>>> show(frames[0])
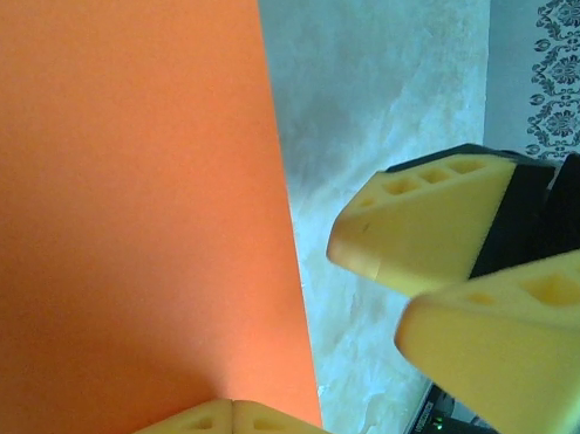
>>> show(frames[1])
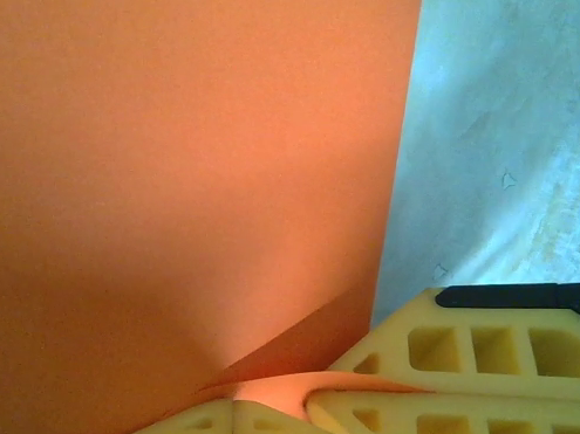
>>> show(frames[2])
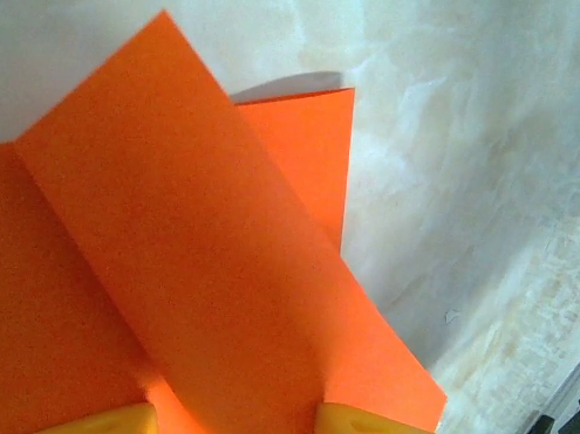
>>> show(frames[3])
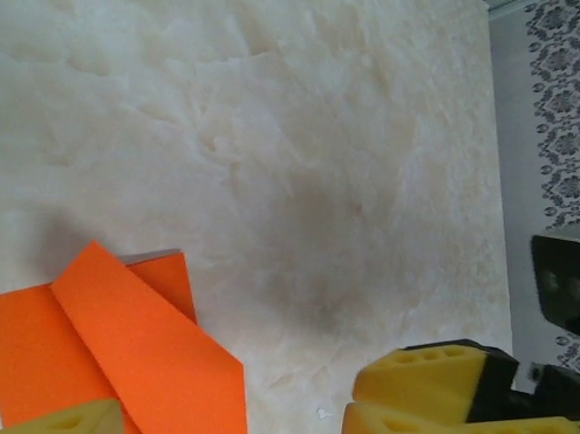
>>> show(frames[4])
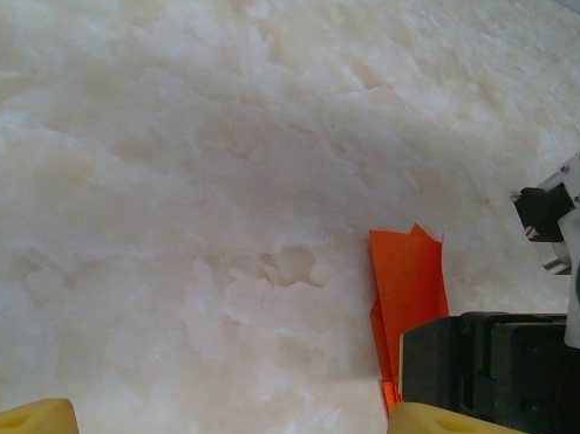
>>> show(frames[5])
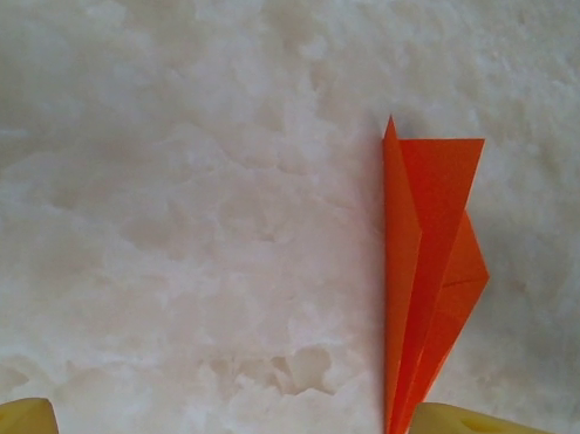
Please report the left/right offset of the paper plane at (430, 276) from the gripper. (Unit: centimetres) right 11.2
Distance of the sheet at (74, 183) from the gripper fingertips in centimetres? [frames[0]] 5.6
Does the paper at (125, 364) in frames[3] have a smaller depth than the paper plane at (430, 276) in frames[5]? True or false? True
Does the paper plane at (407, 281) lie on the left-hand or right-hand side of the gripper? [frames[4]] right
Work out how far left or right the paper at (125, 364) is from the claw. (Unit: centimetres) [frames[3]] left 4.3
